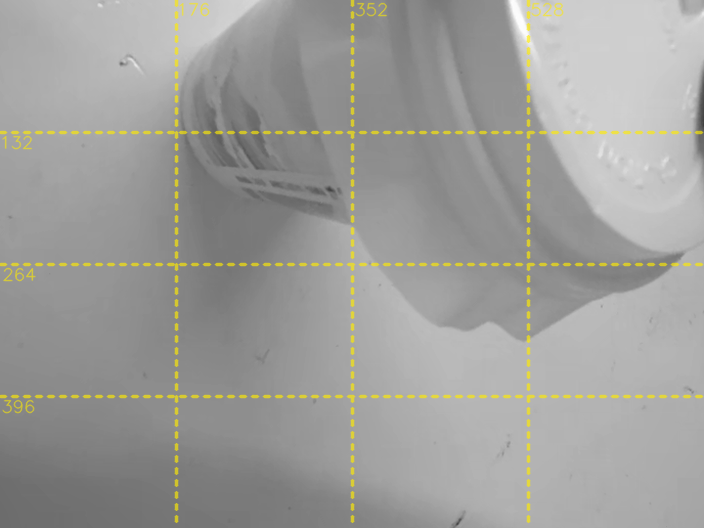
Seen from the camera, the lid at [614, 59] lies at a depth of 10.6 centimeters.
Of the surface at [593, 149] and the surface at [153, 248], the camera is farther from the surface at [153, 248].
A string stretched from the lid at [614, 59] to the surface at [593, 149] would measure 1.6 centimeters.
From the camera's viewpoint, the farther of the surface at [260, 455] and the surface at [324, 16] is the surface at [260, 455].
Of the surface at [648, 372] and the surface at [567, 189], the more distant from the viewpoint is the surface at [648, 372].
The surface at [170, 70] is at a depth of 25.5 centimeters.
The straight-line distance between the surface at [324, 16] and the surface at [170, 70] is 15.0 centimeters.
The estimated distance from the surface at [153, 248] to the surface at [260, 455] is 8.5 centimeters.
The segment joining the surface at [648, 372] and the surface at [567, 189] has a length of 32.4 centimeters.
